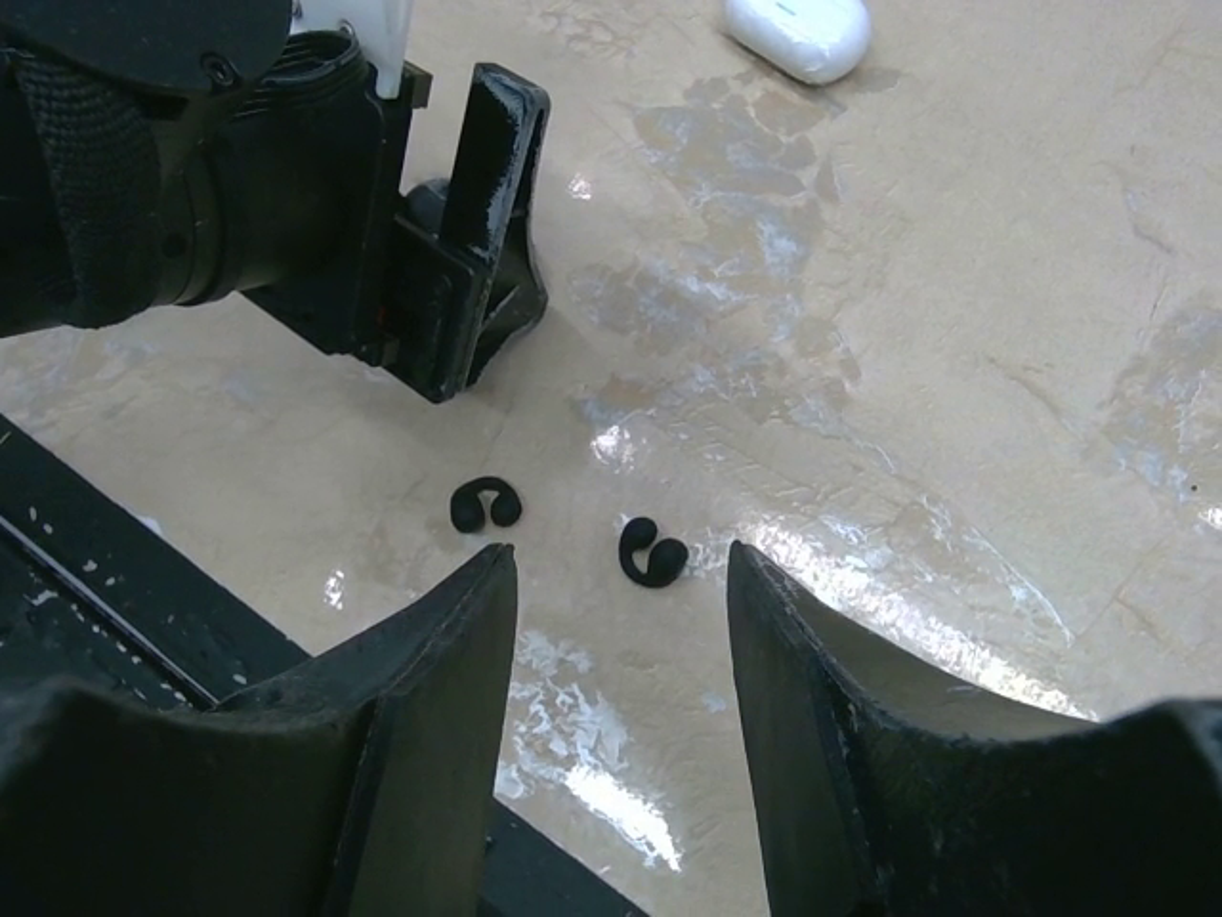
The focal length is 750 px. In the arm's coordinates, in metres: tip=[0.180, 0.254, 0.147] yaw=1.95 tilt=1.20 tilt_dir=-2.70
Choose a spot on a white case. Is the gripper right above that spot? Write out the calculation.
White case: at (797, 31)
Where the gripper would land: (677, 631)
Gap right in the image ≈ 0.057 m
Gap up in the image ≈ 0.239 m
Image right, in the arm's axes = (cos(yaw), sin(yaw)) = (cos(1.95), sin(1.95)) = (-0.370, 0.929)
Image up, in the arm's axes = (-sin(yaw), cos(yaw)) = (-0.929, -0.370)
Move = gap right × image right + gap up × image up = 0.057 × (-0.370, 0.929) + 0.239 × (-0.929, -0.370) = (-0.243, -0.035) m
Target = tip + move = (0.180, 0.254) + (-0.243, -0.035) = (-0.063, 0.219) m
Length of the move = √((-0.243)² + (-0.035)²) = 0.246 m
Lined up (within 0.02 m)? 0.246 ≥ 0.02, so no
